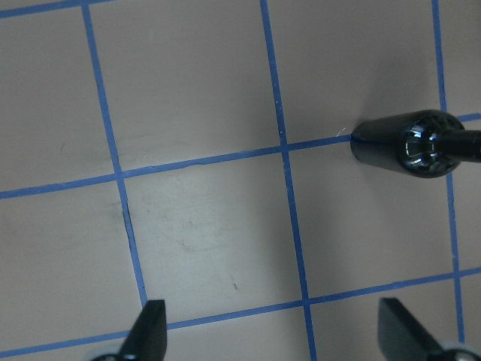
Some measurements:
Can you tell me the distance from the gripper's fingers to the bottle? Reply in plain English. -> It measures 0.266 m.
